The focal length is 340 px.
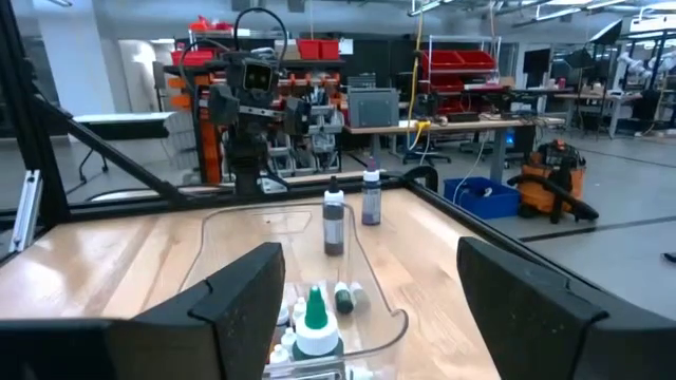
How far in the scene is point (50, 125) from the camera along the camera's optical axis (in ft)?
2.08

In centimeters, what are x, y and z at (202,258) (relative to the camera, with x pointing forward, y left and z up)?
(52.4, 21.1, -10.3)

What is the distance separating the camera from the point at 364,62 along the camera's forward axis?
12.094 feet

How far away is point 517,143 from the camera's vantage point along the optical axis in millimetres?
3323

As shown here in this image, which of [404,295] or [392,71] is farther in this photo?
[392,71]

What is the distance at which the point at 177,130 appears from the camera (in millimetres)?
2615

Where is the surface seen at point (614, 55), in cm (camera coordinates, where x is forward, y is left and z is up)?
(436.1, -354.9, 175.9)

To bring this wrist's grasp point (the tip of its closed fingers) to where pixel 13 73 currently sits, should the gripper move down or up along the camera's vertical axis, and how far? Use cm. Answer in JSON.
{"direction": "up", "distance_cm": 22.1}

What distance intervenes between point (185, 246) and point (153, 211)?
20.4cm

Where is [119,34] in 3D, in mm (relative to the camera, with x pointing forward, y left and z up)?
(4252, 2762, 1981)

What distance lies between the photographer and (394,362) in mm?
318

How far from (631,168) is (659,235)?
1880 millimetres

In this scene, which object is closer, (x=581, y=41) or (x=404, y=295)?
(x=404, y=295)

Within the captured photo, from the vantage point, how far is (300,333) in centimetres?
21.7

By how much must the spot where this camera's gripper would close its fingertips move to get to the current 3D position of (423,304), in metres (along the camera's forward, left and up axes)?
(0.290, -0.088, -0.114)

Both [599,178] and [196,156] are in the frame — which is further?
[599,178]

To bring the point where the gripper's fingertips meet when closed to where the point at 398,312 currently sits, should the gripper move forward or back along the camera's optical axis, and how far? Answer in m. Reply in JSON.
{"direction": "forward", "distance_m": 0.274}

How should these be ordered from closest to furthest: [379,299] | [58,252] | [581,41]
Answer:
[379,299], [58,252], [581,41]

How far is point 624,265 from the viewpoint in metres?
1.91

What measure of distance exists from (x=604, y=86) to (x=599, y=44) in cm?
53.0

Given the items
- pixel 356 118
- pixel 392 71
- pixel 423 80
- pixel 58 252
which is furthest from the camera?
pixel 392 71

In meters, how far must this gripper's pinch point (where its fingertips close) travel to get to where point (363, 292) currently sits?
0.33

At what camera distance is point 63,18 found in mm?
4058

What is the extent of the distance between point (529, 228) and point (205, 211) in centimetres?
234.2

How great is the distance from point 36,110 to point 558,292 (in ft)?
2.69

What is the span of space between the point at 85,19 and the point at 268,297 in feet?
17.95

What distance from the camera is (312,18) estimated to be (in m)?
4.12
